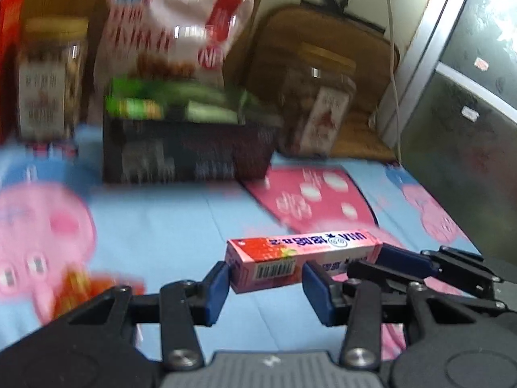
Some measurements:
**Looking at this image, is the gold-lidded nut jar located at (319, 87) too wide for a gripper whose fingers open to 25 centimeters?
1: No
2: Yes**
1

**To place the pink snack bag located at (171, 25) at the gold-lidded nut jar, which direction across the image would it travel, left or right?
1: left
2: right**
2

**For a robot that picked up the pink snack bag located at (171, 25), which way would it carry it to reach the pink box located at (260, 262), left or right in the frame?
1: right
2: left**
1

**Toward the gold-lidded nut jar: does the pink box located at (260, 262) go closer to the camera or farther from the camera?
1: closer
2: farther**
2

